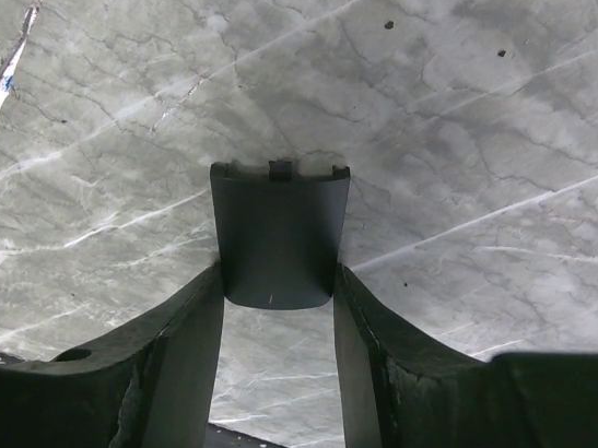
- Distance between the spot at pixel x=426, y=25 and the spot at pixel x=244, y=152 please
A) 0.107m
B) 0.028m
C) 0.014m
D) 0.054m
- D
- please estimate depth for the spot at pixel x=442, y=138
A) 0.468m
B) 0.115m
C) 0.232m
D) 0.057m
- B
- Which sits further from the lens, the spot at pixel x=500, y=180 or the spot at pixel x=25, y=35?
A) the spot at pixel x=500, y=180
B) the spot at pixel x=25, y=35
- A
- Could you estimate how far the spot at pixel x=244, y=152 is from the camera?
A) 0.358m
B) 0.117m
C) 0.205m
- B
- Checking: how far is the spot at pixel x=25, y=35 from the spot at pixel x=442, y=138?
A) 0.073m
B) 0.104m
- B
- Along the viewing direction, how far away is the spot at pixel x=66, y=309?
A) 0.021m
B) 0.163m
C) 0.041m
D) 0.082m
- B
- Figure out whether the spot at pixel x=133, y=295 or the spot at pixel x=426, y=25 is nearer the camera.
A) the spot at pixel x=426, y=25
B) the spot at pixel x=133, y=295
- A
